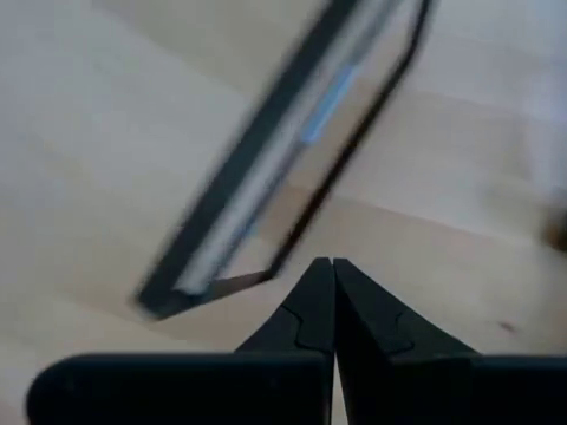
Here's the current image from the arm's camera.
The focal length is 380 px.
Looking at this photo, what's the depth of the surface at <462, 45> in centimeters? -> 28.4 cm
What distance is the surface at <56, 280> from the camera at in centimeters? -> 32.4 cm
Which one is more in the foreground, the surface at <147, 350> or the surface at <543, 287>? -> The surface at <543, 287>
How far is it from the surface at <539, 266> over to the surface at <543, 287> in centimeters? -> 1.5 cm
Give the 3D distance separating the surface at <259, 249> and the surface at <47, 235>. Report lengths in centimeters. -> 18.2 cm
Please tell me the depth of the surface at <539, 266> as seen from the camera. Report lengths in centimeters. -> 26.2 cm
